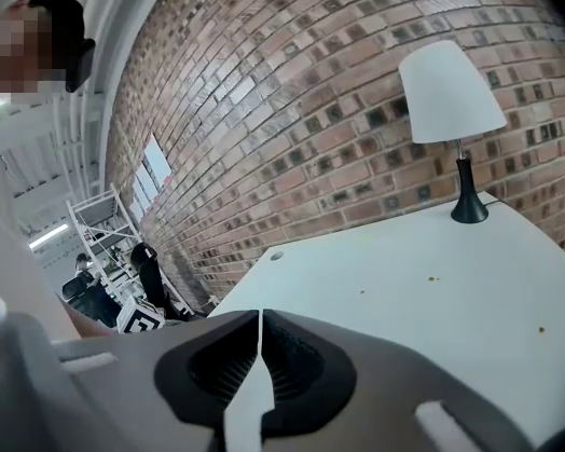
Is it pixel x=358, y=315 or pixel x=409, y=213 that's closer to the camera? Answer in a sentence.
That would be pixel x=358, y=315.

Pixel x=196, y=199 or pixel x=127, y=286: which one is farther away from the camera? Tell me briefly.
Farther: pixel x=127, y=286

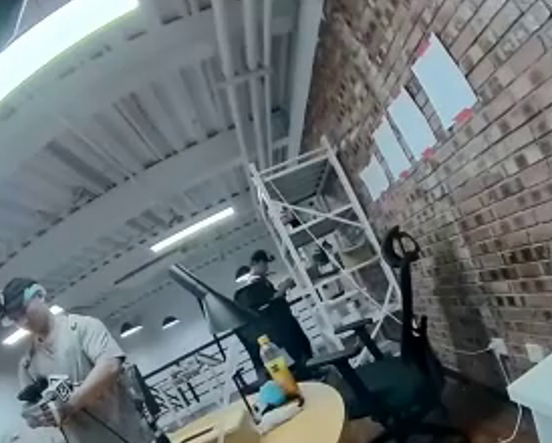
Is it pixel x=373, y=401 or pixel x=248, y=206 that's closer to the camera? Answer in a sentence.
That would be pixel x=373, y=401.

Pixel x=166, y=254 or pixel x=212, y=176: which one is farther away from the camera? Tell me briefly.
Farther: pixel x=166, y=254

